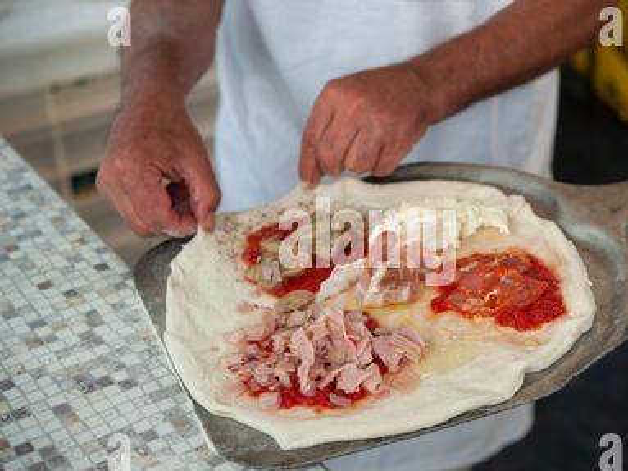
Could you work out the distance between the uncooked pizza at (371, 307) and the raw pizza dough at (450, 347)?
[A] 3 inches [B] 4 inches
A

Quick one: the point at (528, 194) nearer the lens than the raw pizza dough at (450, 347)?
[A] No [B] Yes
A

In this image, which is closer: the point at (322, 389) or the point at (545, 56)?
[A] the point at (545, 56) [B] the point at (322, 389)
B

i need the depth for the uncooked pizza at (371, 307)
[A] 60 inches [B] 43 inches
B

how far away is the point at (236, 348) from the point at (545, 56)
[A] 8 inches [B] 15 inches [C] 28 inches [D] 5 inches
B

